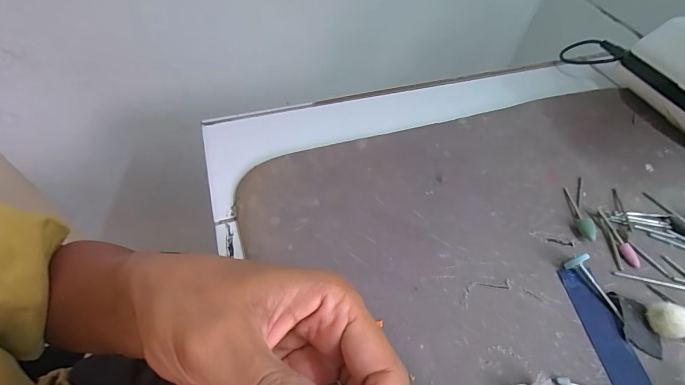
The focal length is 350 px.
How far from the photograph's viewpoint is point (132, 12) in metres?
0.35

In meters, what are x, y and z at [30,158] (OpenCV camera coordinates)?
(-0.423, -0.045, 0.471)

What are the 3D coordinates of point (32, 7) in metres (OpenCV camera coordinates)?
(-0.308, -0.183, 0.345)

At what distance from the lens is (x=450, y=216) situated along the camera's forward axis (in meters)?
0.24

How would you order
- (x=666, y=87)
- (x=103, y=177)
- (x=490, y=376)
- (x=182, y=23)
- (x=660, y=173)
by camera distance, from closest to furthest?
(x=490, y=376) < (x=660, y=173) < (x=666, y=87) < (x=182, y=23) < (x=103, y=177)

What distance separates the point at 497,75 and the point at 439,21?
0.19 m

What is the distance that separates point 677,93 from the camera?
28.9 cm

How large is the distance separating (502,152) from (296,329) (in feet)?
0.71

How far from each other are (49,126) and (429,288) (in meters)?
0.52

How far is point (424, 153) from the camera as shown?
271 millimetres

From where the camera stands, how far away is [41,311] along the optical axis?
0.800 ft

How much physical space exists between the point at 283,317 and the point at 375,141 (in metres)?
0.17

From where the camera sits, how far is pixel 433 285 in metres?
0.21

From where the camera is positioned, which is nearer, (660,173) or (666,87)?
(660,173)

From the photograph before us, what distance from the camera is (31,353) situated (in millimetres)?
255

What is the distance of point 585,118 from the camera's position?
30.6cm

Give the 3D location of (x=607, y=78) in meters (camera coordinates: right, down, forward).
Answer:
(0.264, -0.114, 0.346)

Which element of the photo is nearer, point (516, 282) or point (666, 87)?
point (516, 282)

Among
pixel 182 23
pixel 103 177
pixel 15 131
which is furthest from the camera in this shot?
pixel 103 177

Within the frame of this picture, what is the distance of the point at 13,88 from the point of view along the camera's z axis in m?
0.41

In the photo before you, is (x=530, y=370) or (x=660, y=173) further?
(x=660, y=173)

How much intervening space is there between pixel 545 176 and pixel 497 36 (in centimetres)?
38.9
